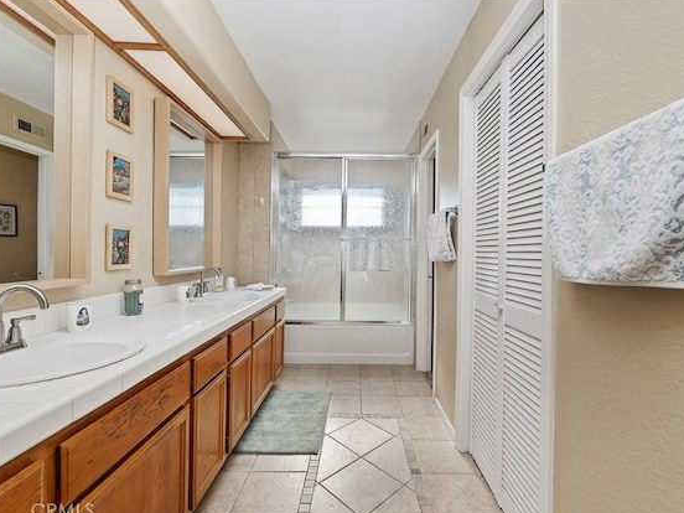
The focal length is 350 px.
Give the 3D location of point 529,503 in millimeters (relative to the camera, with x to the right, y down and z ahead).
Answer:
(731, 960, 1325)

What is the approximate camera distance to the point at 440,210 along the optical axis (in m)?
2.50

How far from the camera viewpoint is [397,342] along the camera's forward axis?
3831 millimetres

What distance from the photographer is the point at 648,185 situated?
0.63 metres

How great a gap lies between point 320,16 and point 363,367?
3115 mm

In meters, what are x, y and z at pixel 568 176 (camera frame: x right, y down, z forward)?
(0.59, -0.21, 0.89)

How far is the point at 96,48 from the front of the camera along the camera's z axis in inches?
65.2

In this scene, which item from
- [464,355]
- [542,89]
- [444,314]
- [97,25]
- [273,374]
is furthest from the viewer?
[273,374]

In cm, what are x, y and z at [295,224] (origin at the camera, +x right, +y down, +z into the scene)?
(-51, -35, 403)

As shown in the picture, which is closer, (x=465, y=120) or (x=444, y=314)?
(x=465, y=120)

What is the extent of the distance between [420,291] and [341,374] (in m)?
1.16

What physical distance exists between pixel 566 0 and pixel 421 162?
2.45 m

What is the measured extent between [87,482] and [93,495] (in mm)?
47

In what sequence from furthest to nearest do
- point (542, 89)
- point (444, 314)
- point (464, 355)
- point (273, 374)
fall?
point (273, 374), point (444, 314), point (464, 355), point (542, 89)

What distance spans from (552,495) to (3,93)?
232 cm

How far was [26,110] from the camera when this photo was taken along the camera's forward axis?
4.69 ft

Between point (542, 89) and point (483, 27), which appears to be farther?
point (483, 27)

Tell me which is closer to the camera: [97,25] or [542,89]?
[542,89]

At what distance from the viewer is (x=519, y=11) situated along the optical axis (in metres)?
1.34

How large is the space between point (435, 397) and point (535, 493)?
1.51 m

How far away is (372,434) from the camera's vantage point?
7.63 ft

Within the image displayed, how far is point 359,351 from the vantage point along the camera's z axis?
12.7 feet

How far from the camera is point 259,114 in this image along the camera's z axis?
2.96 m
